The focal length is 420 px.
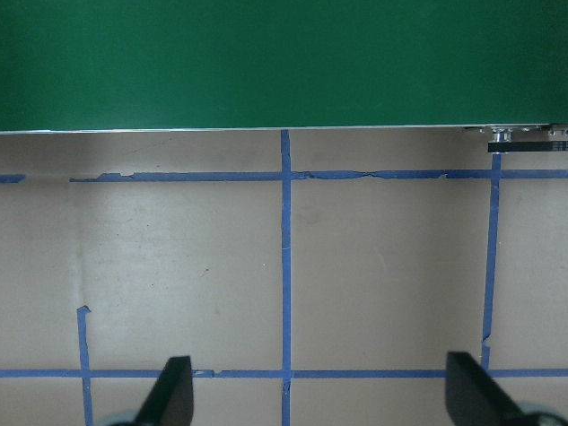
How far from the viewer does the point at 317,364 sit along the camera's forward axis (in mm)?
510

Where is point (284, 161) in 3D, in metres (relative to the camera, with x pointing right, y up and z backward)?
(0.000, 0.059, -0.480)

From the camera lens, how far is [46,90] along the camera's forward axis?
0.40 m

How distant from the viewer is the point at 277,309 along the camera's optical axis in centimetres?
50.3

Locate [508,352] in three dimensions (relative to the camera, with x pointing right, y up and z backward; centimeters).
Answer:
(27.4, -17.1, -50.3)

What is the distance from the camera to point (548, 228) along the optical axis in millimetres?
483

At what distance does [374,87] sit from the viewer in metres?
0.39

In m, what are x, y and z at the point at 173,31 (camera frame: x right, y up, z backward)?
(-0.104, 0.171, -0.392)

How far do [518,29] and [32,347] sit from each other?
64.4cm

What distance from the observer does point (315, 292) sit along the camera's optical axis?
1.636 ft

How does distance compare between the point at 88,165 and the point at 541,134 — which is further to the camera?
the point at 88,165

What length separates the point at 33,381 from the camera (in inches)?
20.53

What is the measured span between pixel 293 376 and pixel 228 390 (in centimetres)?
8.4

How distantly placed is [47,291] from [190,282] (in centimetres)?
17.6

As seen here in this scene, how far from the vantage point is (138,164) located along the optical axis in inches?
19.04

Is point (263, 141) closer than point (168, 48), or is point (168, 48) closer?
point (168, 48)

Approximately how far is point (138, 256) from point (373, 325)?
295 mm

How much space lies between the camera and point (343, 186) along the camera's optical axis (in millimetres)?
482

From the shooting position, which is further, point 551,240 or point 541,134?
point 551,240

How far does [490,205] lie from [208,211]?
32.9 cm

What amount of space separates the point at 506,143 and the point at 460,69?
0.10 metres
